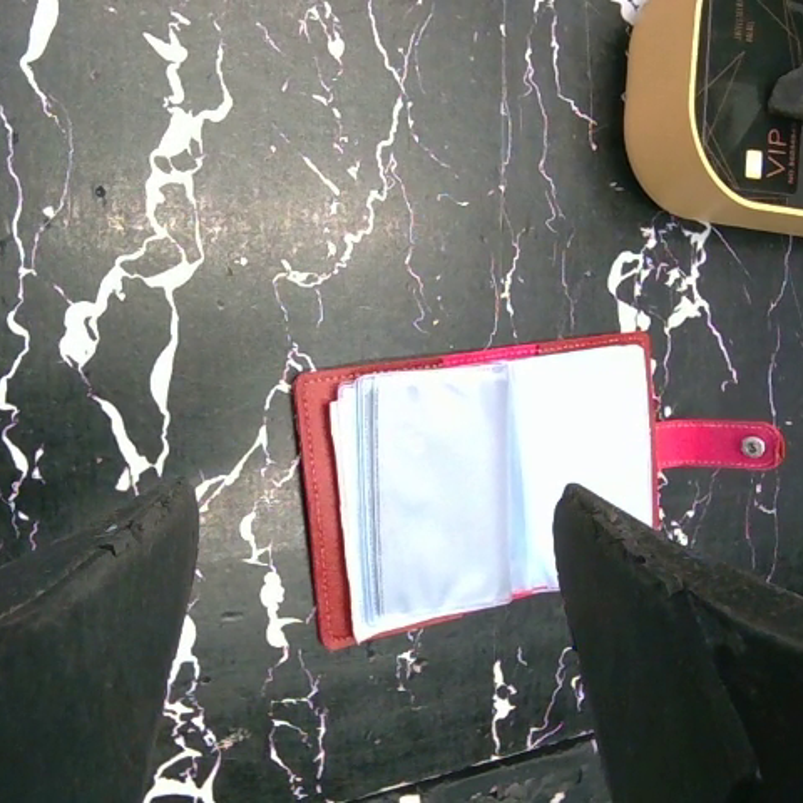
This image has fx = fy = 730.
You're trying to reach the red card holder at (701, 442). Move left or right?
right

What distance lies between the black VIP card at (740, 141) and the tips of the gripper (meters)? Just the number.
0.239

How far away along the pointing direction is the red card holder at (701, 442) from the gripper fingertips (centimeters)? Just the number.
11.2

